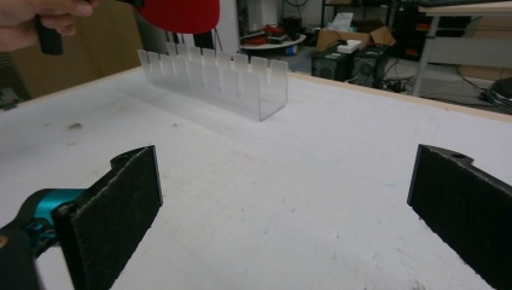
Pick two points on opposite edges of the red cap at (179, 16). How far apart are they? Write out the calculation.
Actual size ≈ 10.5 cm
Edge pixels: (144, 16), (219, 16)
Apparent size = 219 - 144 = 75 px
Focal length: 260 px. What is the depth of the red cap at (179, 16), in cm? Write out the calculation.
Depth = focal length * actual size / apparent size = 260 * 10.5 / 75 = 36.4 cm
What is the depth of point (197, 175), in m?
0.277
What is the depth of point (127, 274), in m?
0.190
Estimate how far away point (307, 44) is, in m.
3.213
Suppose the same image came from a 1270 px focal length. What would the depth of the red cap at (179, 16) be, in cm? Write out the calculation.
Depth = focal length * actual size / apparent size = 1270 * 10.5 / 75 = 177.8 cm
